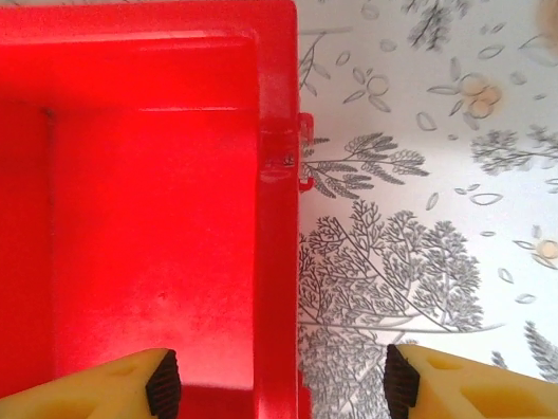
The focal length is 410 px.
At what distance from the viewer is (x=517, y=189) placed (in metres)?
0.163

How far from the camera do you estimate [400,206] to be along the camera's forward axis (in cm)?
16.7

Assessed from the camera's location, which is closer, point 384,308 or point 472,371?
point 472,371

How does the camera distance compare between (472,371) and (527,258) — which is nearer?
(472,371)

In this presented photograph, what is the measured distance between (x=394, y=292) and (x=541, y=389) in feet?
0.333

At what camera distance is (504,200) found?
0.164m

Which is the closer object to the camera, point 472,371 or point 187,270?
point 472,371

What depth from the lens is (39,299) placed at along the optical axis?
0.164 meters

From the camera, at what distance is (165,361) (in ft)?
0.276

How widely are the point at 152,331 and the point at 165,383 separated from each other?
9.8 cm

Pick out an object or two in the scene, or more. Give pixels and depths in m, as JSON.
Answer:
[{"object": "red bin", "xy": [277, 230], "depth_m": 0.093}]

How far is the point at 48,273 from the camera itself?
0.169m

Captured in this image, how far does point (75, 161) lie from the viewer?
6.79 inches

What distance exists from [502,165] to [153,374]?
0.490 ft

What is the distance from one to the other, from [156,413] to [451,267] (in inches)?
5.09

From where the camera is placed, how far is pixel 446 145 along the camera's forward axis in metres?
0.164

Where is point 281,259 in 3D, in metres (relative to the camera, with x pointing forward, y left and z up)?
(0.093, -0.001, -0.011)

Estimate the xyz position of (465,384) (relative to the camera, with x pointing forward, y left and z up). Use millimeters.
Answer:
(70, -32, -30)
